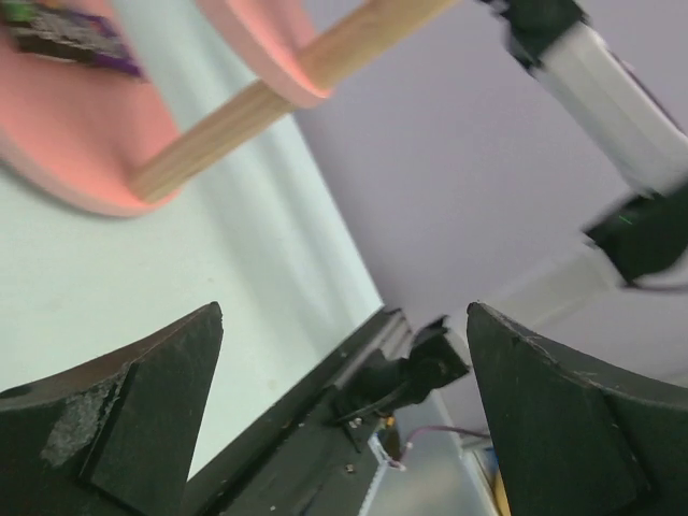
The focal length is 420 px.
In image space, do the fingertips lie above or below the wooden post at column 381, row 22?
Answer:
below
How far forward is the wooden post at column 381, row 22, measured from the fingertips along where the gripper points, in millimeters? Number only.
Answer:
185
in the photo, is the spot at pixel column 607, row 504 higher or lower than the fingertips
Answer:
lower
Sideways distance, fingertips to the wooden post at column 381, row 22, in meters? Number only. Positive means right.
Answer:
0.022
